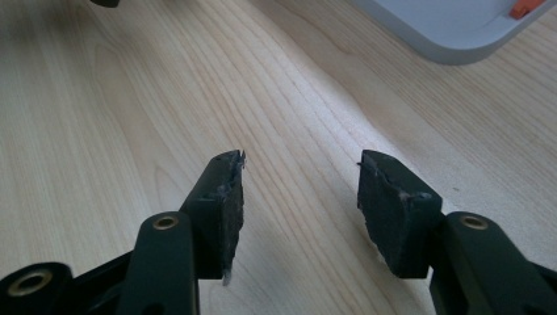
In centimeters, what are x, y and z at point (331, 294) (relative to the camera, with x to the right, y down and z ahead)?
(2.3, 6.0, 12.4)

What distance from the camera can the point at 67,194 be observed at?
0.18 meters

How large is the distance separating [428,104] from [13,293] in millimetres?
157

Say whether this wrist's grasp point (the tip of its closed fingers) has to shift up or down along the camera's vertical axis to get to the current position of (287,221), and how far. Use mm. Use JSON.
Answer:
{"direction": "down", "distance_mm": 24}

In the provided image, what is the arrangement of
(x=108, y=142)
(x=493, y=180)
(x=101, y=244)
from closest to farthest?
(x=493, y=180)
(x=101, y=244)
(x=108, y=142)

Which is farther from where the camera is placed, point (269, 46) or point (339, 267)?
point (269, 46)

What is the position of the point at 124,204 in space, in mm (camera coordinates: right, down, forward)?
(-91, 28, 169)

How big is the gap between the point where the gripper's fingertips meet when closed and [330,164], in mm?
34

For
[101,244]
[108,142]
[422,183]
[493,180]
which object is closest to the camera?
[422,183]

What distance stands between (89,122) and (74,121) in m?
0.02

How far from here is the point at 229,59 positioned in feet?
0.59

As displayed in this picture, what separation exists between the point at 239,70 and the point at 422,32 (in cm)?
10.1

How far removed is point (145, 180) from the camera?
170mm

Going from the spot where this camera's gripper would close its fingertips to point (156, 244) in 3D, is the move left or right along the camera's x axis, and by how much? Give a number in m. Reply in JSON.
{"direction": "left", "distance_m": 0.036}

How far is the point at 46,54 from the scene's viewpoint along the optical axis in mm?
239

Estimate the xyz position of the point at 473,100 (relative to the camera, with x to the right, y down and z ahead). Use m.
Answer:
(0.091, -0.027, 0.132)

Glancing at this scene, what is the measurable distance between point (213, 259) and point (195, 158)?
0.10 meters

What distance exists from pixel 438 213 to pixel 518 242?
7.2cm

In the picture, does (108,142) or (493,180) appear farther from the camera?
(108,142)

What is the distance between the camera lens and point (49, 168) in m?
0.20

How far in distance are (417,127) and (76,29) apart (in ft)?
0.90

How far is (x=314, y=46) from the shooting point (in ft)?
0.54

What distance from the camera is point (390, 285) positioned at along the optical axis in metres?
0.12

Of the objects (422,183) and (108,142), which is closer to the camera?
(422,183)

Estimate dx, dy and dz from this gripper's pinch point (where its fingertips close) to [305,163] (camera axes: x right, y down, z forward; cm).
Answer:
(0.5, -0.3, 3.3)

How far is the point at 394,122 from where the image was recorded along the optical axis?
5.47 inches

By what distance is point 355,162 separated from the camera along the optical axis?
0.14 metres
